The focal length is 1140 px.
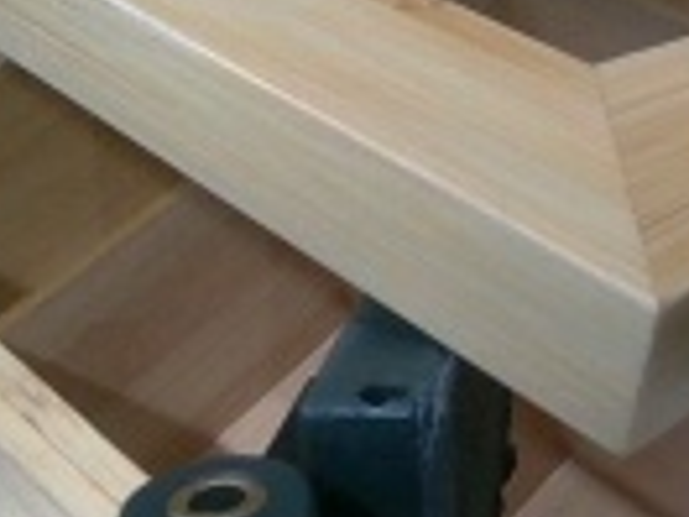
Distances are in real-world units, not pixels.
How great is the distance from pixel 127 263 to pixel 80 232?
8.2cm

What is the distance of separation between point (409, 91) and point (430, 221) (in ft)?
0.04

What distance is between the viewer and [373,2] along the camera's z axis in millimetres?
99

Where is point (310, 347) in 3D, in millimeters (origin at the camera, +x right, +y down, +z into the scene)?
(-7, 22, 285)

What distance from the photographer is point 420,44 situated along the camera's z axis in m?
0.09

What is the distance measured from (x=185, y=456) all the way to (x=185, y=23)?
0.19 meters

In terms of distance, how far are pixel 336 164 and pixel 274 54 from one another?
0.47 inches

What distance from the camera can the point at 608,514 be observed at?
0.24m

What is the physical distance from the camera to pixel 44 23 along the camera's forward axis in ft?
0.37

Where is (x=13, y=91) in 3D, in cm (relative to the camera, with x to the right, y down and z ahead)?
(-7.3, -3.8, 28.4)

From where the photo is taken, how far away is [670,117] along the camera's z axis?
86 mm

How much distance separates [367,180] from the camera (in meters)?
0.08

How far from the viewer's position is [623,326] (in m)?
0.07

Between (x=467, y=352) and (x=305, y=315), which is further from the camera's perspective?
(x=305, y=315)

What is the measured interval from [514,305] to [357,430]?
0.045ft

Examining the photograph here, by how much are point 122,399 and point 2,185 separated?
0.236 feet

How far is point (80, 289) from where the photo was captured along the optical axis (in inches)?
9.08

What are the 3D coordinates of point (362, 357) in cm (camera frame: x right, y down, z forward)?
(0.2, 0.7, 8.1)

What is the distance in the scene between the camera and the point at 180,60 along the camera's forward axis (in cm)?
9.6
